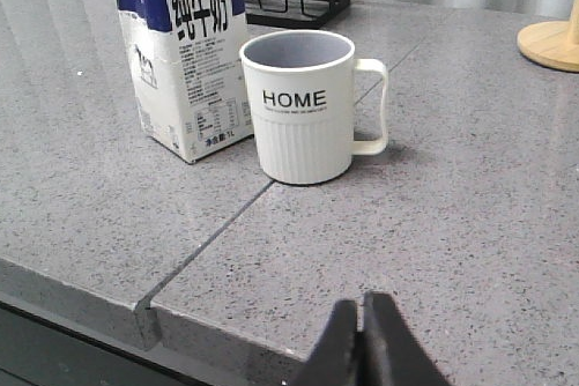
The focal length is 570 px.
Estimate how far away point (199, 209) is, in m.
0.417
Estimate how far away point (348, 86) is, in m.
0.411
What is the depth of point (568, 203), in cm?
41.3
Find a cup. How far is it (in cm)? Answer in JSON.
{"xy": [298, 71], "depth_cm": 38.3}
